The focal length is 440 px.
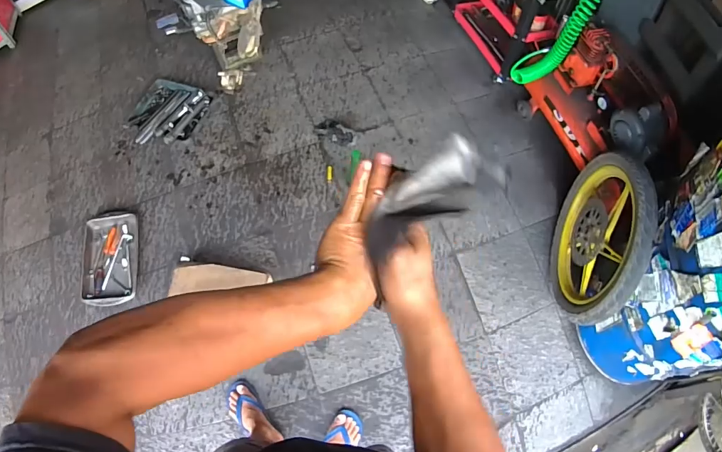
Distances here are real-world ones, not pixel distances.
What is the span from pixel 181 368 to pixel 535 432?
4.427ft

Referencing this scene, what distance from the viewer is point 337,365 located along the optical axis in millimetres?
1349

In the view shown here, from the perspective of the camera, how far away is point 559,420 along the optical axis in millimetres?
1270

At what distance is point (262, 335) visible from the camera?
1.098 feet

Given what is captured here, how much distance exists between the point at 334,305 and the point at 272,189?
1.25m

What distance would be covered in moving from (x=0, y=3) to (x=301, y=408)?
2799mm

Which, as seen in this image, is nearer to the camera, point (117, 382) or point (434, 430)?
point (117, 382)

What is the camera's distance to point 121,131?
5.322ft

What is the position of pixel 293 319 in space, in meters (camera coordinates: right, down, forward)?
(-0.054, 0.077, 0.355)

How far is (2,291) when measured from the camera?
1.35 meters

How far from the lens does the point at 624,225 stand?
111.3 centimetres

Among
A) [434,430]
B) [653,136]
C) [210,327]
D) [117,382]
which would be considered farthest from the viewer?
[653,136]

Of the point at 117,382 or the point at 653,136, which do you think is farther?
the point at 653,136

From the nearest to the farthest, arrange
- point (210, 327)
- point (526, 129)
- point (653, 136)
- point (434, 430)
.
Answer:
point (210, 327) → point (434, 430) → point (653, 136) → point (526, 129)

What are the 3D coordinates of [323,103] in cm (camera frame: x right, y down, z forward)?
(-13.9, -49.1, 171.8)

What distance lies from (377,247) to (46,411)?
328 millimetres

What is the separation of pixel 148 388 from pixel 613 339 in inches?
54.91

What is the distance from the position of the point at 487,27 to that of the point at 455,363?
1861 mm

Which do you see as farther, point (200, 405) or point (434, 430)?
point (200, 405)

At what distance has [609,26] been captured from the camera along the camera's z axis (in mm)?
1360

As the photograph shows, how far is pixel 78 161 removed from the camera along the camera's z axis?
157.3cm

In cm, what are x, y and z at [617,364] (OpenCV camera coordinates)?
(86.9, 43.0, 121.5)

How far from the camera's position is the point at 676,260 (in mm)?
906
